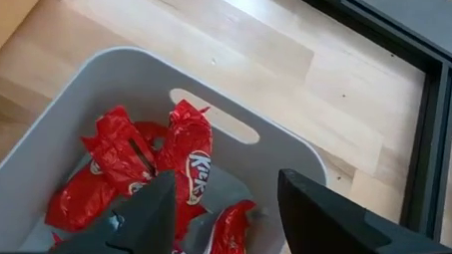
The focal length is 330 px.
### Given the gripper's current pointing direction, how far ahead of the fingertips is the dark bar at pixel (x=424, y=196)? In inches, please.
5.0

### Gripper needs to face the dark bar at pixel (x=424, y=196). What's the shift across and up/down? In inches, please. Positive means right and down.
[+6.4, +3.3]

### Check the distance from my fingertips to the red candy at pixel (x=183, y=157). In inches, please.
3.0

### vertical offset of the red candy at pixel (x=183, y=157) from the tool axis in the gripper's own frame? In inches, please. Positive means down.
+0.9

